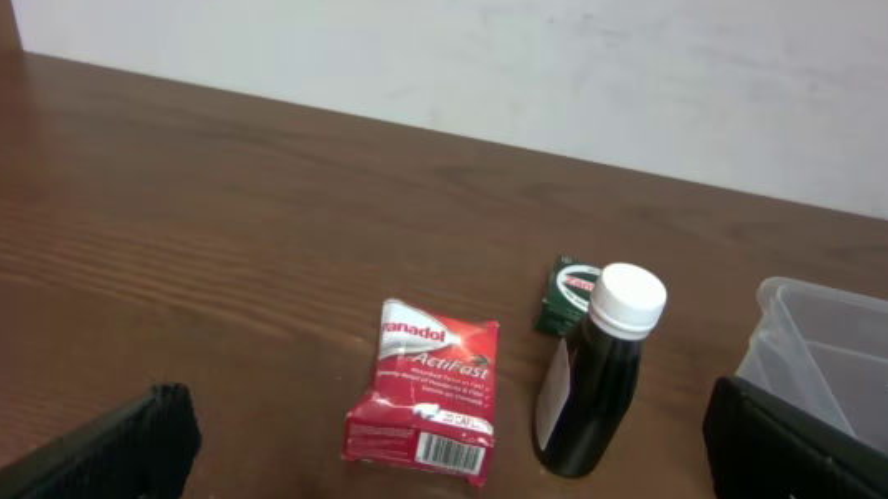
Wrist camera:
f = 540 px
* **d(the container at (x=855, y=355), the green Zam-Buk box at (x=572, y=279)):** 16.1 cm
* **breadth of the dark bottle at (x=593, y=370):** 4.0 cm
